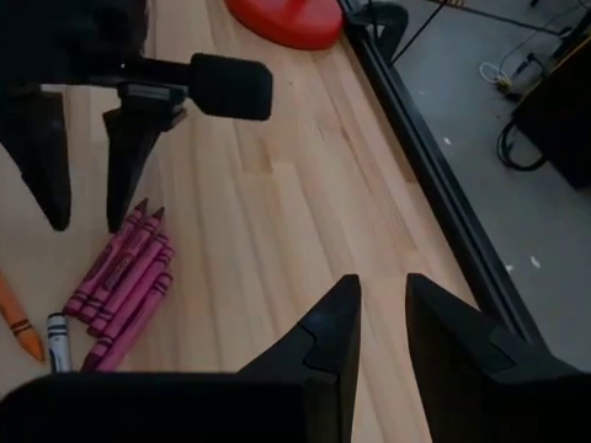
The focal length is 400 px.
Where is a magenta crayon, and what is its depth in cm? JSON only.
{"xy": [90, 282], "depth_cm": 24.0}
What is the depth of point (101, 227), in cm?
26.6
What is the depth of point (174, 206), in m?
0.297
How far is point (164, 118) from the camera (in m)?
0.199
